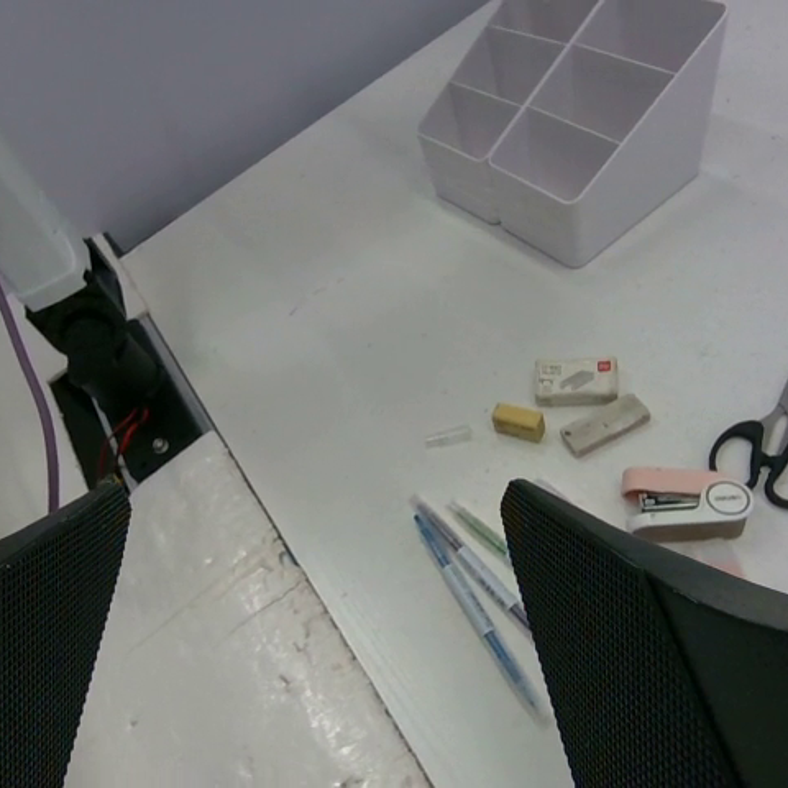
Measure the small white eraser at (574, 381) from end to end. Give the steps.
Real size ~ 5.4 cm
Opposite edges: (535, 383), (618, 379)
Size in pixels = sqrt((618 - 535)**2 + (383 - 379)**2) = 83 px
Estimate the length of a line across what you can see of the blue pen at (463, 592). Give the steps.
Real size ~ 13.9 cm
Opposite edges: (415, 515), (539, 715)
Size in pixels = sqrt((539 - 415)**2 + (715 - 515)**2) = 235 px
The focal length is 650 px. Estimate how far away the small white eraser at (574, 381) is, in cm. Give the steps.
Distance = focal length * real size / size in pixels = 650 * 5.4 / 83 = 42.3 cm
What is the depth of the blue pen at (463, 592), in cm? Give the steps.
Distance = focal length * real size / size in pixels = 650 * 13.9 / 235 = 38.4 cm
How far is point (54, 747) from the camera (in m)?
0.11
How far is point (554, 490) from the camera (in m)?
0.41
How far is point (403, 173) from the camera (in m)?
0.67
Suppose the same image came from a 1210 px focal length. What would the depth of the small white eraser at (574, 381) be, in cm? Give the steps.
Distance = focal length * real size / size in pixels = 1210 * 5.4 / 83 = 78.7 cm
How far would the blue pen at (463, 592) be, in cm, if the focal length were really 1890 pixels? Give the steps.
Distance = focal length * real size / size in pixels = 1890 * 13.9 / 235 = 111.8 cm
